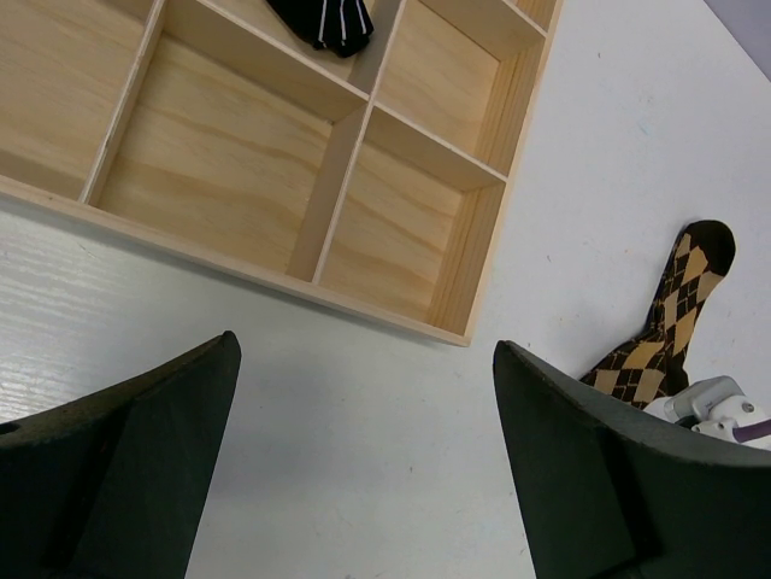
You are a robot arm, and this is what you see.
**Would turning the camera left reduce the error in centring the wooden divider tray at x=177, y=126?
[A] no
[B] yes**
[B] yes

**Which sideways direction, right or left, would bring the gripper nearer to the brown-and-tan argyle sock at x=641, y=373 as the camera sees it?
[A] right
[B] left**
[A] right

